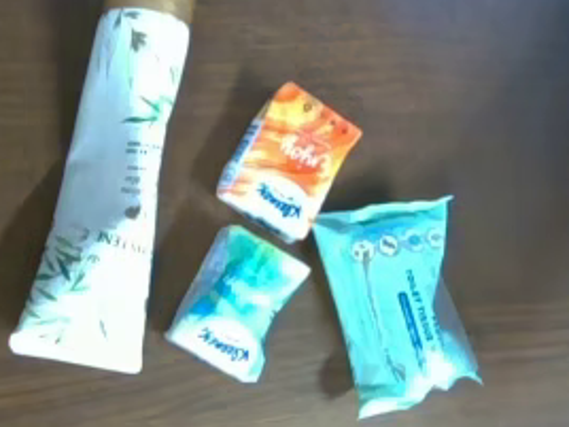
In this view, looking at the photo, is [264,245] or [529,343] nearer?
[264,245]

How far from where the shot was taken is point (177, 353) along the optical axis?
0.382 m

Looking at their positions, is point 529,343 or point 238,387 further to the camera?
point 529,343

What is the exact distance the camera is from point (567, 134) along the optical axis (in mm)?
502

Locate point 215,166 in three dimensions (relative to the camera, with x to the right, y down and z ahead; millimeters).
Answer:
(-41, -27, 405)

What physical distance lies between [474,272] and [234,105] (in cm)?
18.6

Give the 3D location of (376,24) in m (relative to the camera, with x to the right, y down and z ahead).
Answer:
(0.055, -0.117, 0.458)

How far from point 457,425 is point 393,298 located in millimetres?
107

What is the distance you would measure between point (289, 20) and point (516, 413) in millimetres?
285

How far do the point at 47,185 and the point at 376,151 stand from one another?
0.202 meters

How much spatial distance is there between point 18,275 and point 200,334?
104 millimetres

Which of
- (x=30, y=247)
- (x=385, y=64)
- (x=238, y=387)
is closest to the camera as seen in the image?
(x=30, y=247)

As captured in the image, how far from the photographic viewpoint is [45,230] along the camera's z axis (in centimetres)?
36.2

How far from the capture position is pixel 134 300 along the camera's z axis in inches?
13.69

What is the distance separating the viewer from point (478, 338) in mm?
458

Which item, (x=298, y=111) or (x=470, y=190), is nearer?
(x=298, y=111)

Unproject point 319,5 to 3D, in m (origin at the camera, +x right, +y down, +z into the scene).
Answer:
(0.019, -0.127, 0.444)

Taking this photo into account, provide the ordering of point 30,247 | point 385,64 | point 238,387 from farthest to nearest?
point 385,64
point 238,387
point 30,247

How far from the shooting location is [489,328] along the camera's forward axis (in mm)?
461

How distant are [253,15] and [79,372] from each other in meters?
0.234

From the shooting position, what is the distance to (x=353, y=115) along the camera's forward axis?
44.4 cm

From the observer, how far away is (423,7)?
0.473 m

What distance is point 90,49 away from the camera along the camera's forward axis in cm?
38.6
